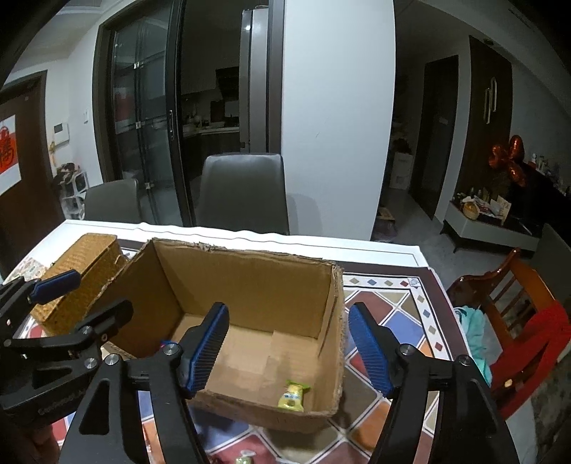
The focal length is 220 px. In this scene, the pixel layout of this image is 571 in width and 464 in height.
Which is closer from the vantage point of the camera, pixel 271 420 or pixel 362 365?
pixel 271 420

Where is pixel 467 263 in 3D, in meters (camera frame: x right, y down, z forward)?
(1.716, 0.166, 1.600)

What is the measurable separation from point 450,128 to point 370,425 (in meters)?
2.81

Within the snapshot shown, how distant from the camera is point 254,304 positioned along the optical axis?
0.892 ft

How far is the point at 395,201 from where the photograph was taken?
2669mm

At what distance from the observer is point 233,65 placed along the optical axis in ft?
7.76

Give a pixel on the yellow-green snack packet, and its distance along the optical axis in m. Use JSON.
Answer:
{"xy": [293, 396], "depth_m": 0.221}

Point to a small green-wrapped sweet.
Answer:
(244, 460)

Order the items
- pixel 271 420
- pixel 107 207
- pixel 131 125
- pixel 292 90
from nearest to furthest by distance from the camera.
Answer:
pixel 271 420
pixel 107 207
pixel 292 90
pixel 131 125

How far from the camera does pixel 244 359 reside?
0.27 meters

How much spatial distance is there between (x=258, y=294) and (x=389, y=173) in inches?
132.22

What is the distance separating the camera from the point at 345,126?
101.9 cm

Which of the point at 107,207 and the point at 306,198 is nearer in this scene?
the point at 107,207

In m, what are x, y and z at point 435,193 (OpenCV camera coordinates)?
(1.810, -0.649, 2.226)

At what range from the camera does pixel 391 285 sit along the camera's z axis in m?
0.40

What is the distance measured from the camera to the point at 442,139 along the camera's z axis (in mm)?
1977

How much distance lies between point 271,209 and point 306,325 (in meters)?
0.71

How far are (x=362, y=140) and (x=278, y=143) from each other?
0.46 meters

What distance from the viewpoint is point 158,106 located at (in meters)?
1.12
